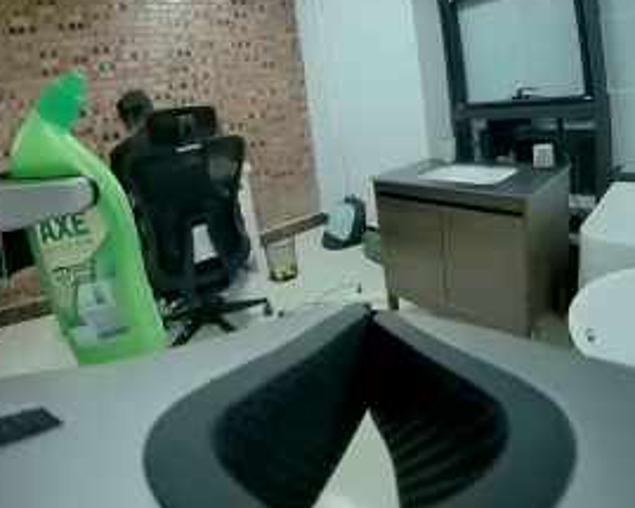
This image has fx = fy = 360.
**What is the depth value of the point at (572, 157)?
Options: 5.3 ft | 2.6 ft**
5.3 ft

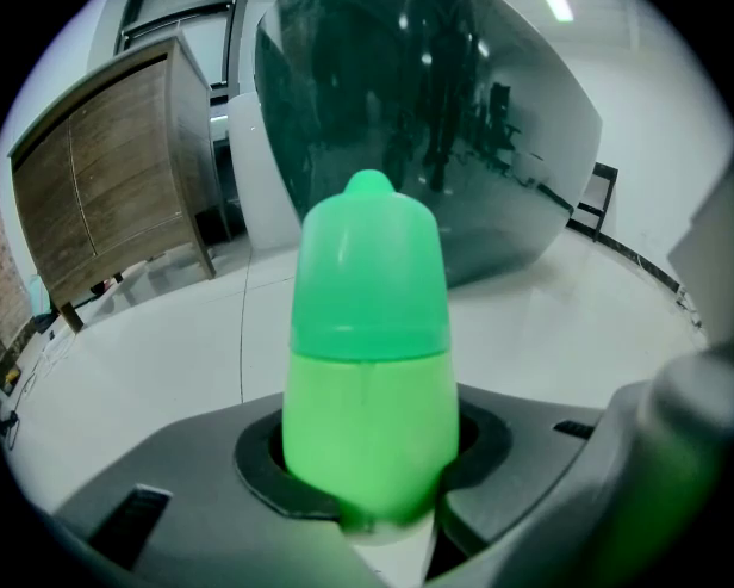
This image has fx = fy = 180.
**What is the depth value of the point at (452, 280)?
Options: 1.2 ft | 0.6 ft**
1.2 ft

